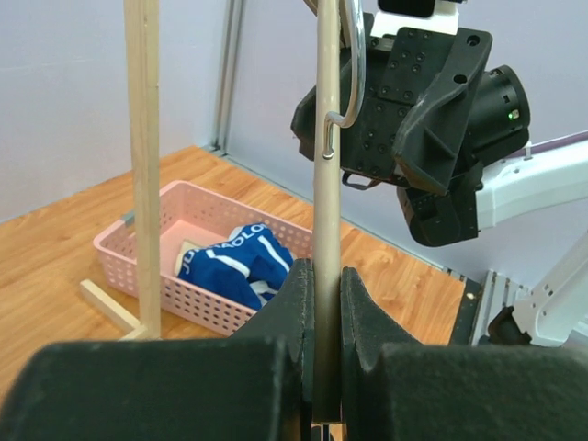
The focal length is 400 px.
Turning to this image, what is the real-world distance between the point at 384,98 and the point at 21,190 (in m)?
0.648

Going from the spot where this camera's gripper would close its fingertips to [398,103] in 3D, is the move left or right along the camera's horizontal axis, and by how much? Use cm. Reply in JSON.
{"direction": "right", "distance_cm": 5.0}

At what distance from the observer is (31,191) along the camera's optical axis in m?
0.685

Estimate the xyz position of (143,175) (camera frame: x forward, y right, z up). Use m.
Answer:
(0.381, -0.137, 0.042)

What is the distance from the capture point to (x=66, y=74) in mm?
644

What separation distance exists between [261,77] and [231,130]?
169mm

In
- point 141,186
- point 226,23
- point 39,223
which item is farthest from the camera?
point 226,23

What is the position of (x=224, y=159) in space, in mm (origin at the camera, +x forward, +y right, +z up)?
(1017, -170, 153)

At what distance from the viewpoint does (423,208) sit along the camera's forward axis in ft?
1.100

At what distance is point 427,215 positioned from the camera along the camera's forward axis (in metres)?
0.339

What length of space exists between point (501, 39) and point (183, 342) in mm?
767

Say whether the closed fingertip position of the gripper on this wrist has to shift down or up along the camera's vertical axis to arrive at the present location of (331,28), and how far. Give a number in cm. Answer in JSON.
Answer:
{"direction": "up", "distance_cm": 11.0}

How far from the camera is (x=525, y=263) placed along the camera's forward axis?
78.6cm

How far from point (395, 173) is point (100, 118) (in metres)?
0.650

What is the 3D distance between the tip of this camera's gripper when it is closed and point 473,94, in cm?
15.1

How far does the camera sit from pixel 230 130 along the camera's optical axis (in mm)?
1035

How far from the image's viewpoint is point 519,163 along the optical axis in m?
0.340

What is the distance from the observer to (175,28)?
2.549 feet

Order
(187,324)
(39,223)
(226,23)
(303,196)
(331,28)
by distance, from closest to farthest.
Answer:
(331,28) < (187,324) < (39,223) < (226,23) < (303,196)

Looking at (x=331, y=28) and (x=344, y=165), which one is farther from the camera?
(x=344, y=165)

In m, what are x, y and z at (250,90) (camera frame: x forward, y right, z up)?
(0.955, -0.100, 0.307)

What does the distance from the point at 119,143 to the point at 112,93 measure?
10.2 centimetres

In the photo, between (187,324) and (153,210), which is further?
(187,324)

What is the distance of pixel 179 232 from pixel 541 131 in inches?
26.33

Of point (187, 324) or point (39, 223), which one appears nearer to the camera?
point (187, 324)

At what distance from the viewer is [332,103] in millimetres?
166

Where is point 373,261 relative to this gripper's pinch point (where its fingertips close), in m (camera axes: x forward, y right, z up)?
(0.630, 0.144, -0.061)
